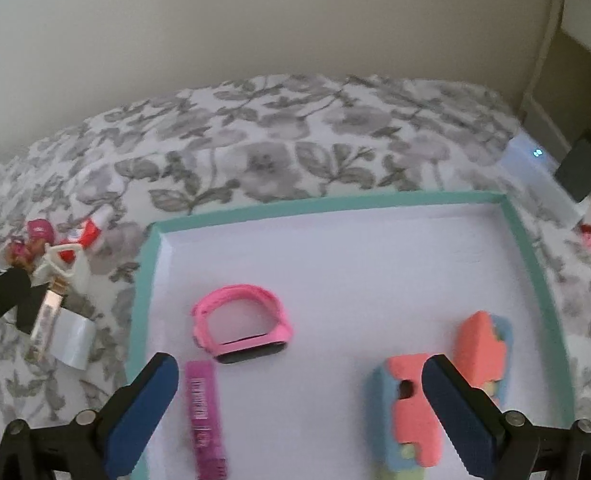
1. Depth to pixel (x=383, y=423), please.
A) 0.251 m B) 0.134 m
B) 0.134 m
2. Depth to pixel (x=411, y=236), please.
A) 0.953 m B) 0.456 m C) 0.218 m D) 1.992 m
C) 0.218 m
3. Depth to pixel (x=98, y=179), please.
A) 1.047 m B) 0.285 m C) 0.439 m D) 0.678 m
B) 0.285 m
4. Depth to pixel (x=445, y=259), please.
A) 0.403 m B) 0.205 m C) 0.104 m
B) 0.205 m
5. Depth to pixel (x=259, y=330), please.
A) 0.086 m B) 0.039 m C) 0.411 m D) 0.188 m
D) 0.188 m
